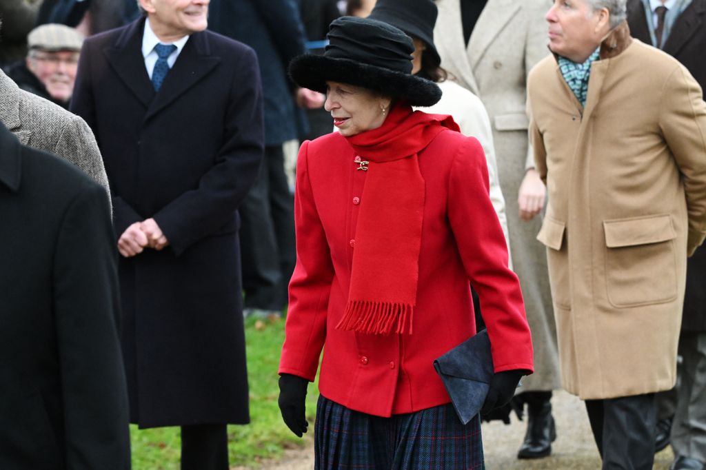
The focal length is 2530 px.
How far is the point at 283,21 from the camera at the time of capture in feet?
56.2

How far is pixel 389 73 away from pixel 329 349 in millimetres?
937

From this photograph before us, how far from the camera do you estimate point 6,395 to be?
193 inches

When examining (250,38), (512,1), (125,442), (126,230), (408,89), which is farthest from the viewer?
(250,38)

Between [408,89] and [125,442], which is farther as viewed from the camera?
[408,89]

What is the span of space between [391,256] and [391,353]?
32cm

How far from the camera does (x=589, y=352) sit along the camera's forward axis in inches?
400

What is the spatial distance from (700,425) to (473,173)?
14.3 ft

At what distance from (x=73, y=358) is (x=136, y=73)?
214 inches

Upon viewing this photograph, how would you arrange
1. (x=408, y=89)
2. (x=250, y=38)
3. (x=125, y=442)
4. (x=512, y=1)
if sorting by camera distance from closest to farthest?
(x=125, y=442), (x=408, y=89), (x=512, y=1), (x=250, y=38)

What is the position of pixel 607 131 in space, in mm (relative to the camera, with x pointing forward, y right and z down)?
(9969, 1001, -409)

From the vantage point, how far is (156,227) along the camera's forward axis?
32.8ft

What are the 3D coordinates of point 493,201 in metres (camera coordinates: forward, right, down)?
(9.87, 0.55, -0.13)

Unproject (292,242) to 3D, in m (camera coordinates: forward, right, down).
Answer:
(18.59, -0.44, 0.06)

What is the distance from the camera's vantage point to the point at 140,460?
12062 millimetres

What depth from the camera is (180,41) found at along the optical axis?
10281mm

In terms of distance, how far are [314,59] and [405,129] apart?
12.9 inches

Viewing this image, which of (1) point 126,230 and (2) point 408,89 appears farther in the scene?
(1) point 126,230

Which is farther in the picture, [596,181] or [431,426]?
[596,181]

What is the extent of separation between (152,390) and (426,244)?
10.3 ft

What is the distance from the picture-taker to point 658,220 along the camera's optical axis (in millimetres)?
9969

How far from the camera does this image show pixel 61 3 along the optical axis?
16797 mm

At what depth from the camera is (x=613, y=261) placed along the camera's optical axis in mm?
10047
